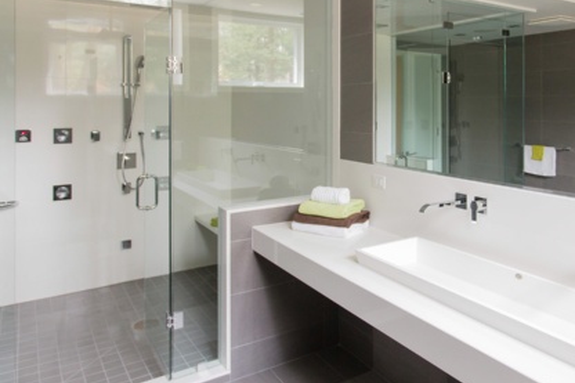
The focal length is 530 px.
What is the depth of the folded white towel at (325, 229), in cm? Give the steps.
Edges: (291, 227), (368, 226)
True span ≈ 39.6 cm
Apparent span = √((368 − 291)² + (227 − 226)²) = 77 px
Distance from the camera = focal length × true span ÷ apparent span = 530 × 39.6 ÷ 77 = 272.6 cm
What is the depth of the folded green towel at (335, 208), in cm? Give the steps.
Edges: (298, 209), (365, 208)
True span ≈ 34.7 cm
Apparent span = √((365 − 298)² + (209 − 208)²) = 67 px
Distance from the camera = focal length × true span ÷ apparent span = 530 × 34.7 ÷ 67 = 274.5 cm
